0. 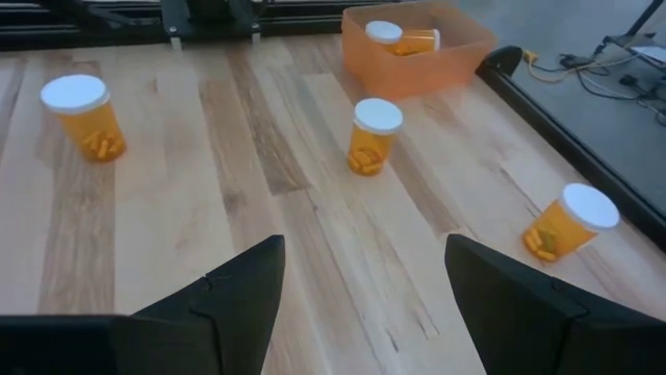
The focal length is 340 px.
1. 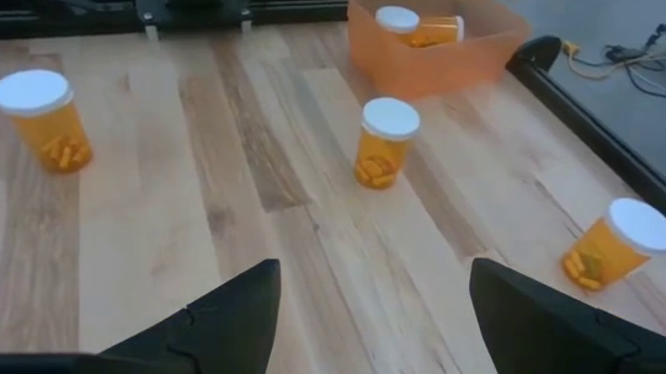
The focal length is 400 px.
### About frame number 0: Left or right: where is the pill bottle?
left

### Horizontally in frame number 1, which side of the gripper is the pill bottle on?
left

